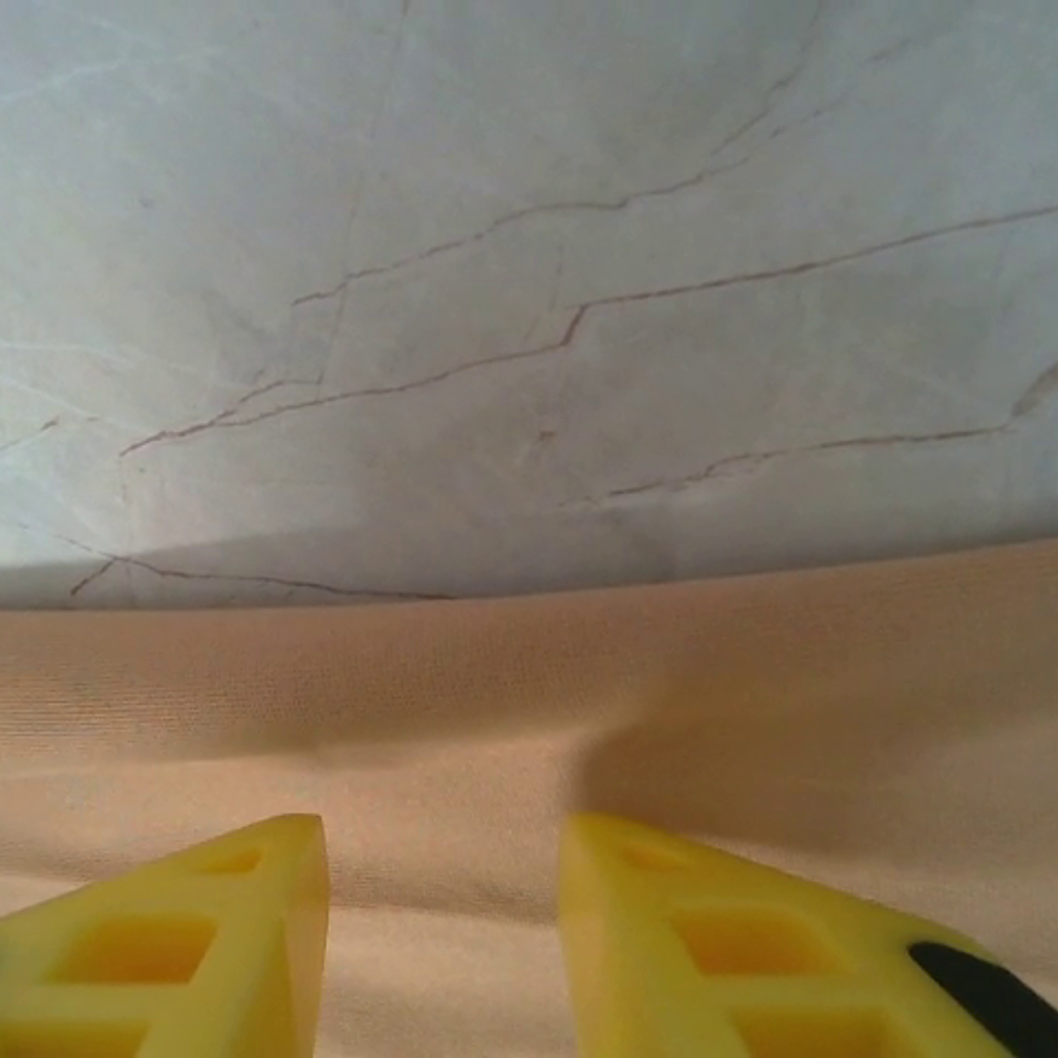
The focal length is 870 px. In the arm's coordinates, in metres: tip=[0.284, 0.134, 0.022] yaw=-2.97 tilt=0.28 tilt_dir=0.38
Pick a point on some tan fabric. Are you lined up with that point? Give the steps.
Tan fabric: at (913, 732)
Where the gripper would land: (457, 806)
Gap right in the picture ≈ 0.043 m
Gap up in the picture ≈ 0.019 m
Picture right, in the arm's axes = (cos(yaw), sin(yaw)) = (cos(-2.97), sin(-2.97)) = (-0.985, -0.171)
Picture up, in the arm's axes = (-sin(yaw), cos(yaw)) = (0.171, -0.985)
Move = gap right · picture right + gap up · picture up = 0.043 · (-0.985, -0.171) + 0.019 · (0.171, -0.985) = (-0.039, -0.026) m
Goal = tip + move = (0.284, 0.134) + (-0.039, -0.026) = (0.245, 0.108) m
Length of the move = √((-0.039)² + (-0.026)²) = 0.047 m
Lined up (within 0.02 m)? 0.047 ≥ 0.02, so no
